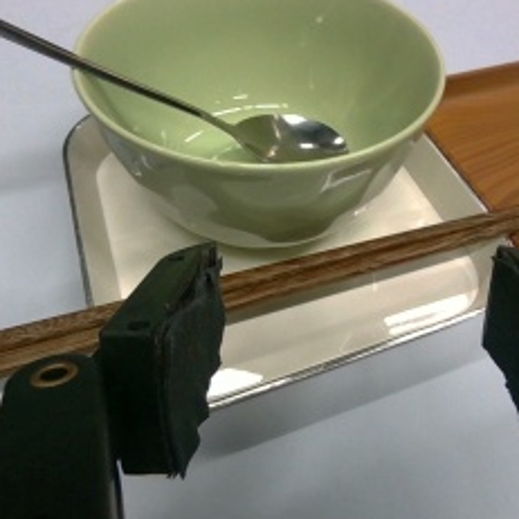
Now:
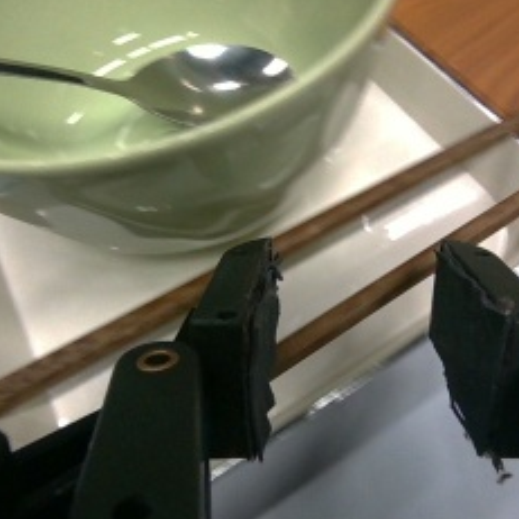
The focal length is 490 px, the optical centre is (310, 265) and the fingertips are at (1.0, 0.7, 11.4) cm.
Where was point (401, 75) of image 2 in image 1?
[424, 166]
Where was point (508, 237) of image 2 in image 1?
[467, 301]
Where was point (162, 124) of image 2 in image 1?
[247, 158]
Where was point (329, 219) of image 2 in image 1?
[357, 249]
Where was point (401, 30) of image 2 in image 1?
[430, 135]
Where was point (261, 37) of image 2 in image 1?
[332, 117]
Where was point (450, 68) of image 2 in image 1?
[460, 169]
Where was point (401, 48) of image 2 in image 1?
[428, 147]
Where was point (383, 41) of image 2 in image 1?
[417, 140]
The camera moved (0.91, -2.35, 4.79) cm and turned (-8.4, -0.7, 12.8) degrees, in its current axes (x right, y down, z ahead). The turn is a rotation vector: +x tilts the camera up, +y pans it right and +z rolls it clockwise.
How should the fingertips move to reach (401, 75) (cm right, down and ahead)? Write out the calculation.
Same point in image 1: (424, 166)
Lens distortion: small
With the camera's turn undone = (424, 166) rotated by (8.4, 0.7, -12.8) degrees = (401, 63)
Parallax in y = 63 - 75 = -12 px
Pixels from centre = 63 - 265 = -202 px
Depth = (focal length × move down - pixels from centre × move ahead) / parallax = (490 × (-2.35) - (-202) × 4.79) / (-12) = (-1151.5 - (-967.58)) / (-12) = -183.92 / (-12) = 15.3 cm
Right of the camera = (x - centre x) × depth / focal length = (401 - 310) × 15.3 / 490 = 2.8 cm
Down from the camera = (y - centre y) × depth / focal length = (75 - 265) × 15.3 / 490 = -5.9 cm
Offset = (right, down, depth) - fingertips = (2.8, -5.9, 15.3) - (1.0, 0.7, 11.4) = (1.8, -6.6, 3.9) cm
Would the fingertips close on that exact spot? no
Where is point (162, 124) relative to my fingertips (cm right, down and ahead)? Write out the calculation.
Same point in image 1: (247, 158)
Lens distortion: small
With the camera's turn undone = (247, 158) rotated by (8.4, 0.7, -12.8) degrees = (219, 98)
Parallax in x = 219 - 162 = 57 px
Pixels from centre = 219 - 310 = -91 px
Depth = (focal length × move right - pixels from centre × move ahead) / parallax = (490 × 0.91 - (-91) × 4.79) / 57 = (445.9 - (-435.89)) / 57 = 881.79 / 57 = 15.5 cm
Right of the camera = (x - centre x) × depth / focal length = (162 - 310) × 15.5 / 490 = -4.7 cm
Down from the camera = (y - centre y) × depth / focal length = (124 - 265) × 15.5 / 490 = -4.5 cm
Offset = (right, down, depth) - fingertips = (-4.7, -4.5, 15.5) - (1.0, 0.7, 11.4) = (-5.7, -5.2, 4.1) cm
Would the fingertips close on that exact spot? no
